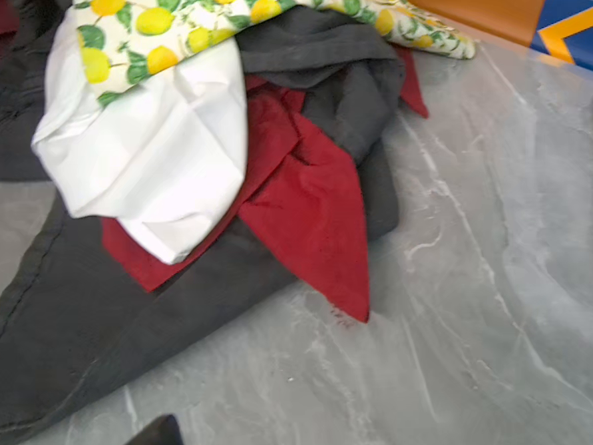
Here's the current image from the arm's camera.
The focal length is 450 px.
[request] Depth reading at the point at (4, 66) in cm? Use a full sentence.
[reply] Looking through the camera, the point at (4, 66) is about 46.1 centimetres away.
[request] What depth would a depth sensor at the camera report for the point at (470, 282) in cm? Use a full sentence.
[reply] The point at (470, 282) appears at a camera distance of 30.7 centimetres.
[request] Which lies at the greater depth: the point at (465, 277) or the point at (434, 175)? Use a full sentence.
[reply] For the point at (465, 277) versus the point at (434, 175), the deeper object is the point at (434, 175).
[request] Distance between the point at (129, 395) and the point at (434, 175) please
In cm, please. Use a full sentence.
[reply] A string stretched from the point at (129, 395) to the point at (434, 175) would measure 25.2 centimetres.
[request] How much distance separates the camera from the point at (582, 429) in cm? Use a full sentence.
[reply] The z-distance from the camera to the point at (582, 429) is 24.8 centimetres.
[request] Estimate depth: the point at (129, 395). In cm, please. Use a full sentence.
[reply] The z-distance from the camera to the point at (129, 395) is 30.7 centimetres.
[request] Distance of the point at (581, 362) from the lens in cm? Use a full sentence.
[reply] From where the picture was taken, the point at (581, 362) is about 26.6 centimetres away.
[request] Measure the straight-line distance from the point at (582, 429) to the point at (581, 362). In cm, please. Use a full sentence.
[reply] Measured point to point, the point at (582, 429) and the point at (581, 362) are 3.8 centimetres apart.
